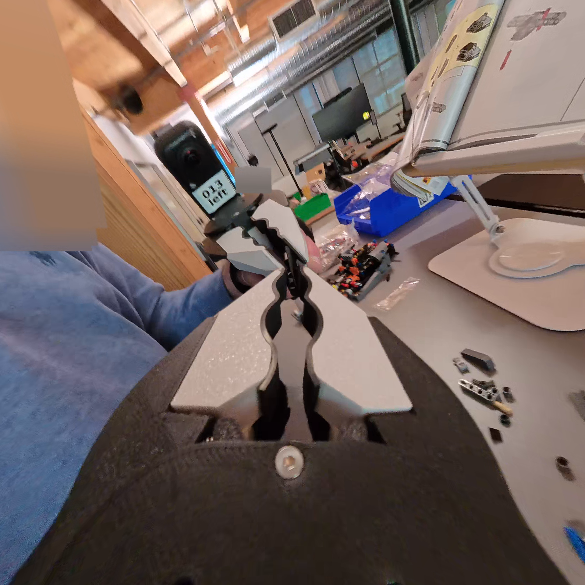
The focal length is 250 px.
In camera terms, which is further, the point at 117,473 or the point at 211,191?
the point at 211,191

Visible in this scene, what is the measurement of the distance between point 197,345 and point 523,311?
0.356 meters

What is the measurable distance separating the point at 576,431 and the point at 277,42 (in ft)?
16.872

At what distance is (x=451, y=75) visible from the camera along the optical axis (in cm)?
28.3

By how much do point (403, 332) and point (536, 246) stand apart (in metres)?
0.211

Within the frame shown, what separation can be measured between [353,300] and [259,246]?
1.073 feet

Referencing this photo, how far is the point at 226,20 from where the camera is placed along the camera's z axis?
10.615 feet

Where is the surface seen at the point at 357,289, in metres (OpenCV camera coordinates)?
(0.125, -0.006, 0.468)

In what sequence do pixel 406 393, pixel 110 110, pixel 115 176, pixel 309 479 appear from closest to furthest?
pixel 309 479 → pixel 406 393 → pixel 115 176 → pixel 110 110

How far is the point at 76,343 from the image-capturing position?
0.236 metres

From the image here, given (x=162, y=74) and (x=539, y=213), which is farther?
(x=162, y=74)

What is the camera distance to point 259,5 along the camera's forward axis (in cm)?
377.0

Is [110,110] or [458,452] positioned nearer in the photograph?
[458,452]

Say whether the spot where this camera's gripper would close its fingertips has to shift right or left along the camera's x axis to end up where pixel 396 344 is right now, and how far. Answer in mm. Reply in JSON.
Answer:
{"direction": "right", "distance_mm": 35}

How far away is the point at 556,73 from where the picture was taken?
0.671ft

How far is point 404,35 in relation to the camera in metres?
0.838

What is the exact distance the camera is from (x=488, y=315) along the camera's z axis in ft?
0.994

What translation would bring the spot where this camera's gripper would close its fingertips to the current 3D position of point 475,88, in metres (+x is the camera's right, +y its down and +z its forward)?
(0.205, -0.214, 0.123)

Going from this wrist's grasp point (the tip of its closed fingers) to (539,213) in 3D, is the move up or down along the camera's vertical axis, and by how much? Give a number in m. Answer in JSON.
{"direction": "up", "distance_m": 0.113}

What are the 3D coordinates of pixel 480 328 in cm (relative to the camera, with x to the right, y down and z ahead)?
(22.5, 4.3, 29.5)

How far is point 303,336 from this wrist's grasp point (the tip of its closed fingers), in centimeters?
32.0

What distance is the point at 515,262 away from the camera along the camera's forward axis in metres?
0.329

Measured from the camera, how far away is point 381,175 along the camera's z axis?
0.606 metres

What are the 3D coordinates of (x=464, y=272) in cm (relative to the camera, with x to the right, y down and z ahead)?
(26.3, -3.1, 37.5)

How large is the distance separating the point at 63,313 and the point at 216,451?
28.2 cm

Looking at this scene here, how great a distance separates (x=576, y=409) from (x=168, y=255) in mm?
834

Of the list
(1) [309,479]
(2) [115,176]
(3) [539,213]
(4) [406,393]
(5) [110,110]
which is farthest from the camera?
(5) [110,110]
